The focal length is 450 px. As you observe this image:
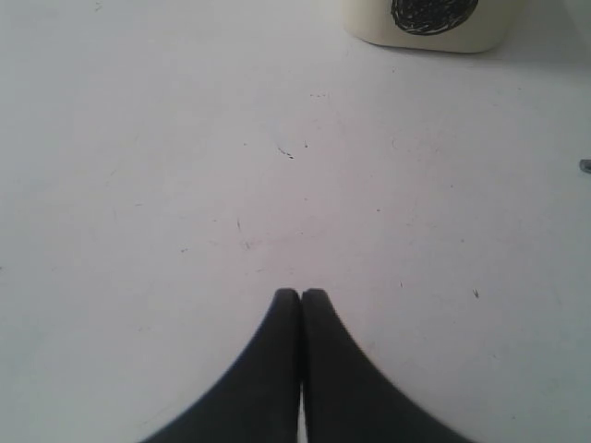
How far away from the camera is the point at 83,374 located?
0.209 metres

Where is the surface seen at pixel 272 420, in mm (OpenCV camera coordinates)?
(-3, 30, 64)

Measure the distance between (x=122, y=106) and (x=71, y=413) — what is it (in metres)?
0.214

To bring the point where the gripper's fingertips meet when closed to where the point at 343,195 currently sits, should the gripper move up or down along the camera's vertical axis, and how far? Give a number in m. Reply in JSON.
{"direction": "up", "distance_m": 0.036}

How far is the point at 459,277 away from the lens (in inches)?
10.03

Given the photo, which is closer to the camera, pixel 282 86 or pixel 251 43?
pixel 282 86

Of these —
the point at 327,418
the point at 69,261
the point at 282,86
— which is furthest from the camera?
the point at 282,86

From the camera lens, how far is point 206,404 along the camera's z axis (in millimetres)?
69

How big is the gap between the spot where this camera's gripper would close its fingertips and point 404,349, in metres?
0.124

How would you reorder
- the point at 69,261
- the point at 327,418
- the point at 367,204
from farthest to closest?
the point at 367,204, the point at 69,261, the point at 327,418

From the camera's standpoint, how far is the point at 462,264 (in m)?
0.261

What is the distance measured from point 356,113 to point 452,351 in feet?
0.614

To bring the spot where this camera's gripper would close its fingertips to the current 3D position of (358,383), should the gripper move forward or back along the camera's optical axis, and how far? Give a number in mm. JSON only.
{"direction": "back", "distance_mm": 45}

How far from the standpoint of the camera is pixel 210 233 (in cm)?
26.4

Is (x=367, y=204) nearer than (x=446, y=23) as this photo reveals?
Yes

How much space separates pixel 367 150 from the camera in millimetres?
319

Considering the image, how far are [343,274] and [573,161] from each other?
0.200m

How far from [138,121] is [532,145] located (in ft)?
0.936

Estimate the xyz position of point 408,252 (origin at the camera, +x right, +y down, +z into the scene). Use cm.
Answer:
(6.6, 3.0, 26.4)

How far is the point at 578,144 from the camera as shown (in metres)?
0.339

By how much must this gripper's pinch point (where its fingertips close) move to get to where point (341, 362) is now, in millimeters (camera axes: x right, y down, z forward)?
(7, -3, -39)

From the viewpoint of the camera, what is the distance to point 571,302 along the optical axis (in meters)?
0.249

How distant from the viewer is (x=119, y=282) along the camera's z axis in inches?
9.43

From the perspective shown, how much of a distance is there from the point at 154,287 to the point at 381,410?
0.193 m

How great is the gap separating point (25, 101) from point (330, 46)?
0.808 feet

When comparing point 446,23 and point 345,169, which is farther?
point 446,23

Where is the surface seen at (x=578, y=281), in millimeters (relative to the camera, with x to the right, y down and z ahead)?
(160, 45, 259)
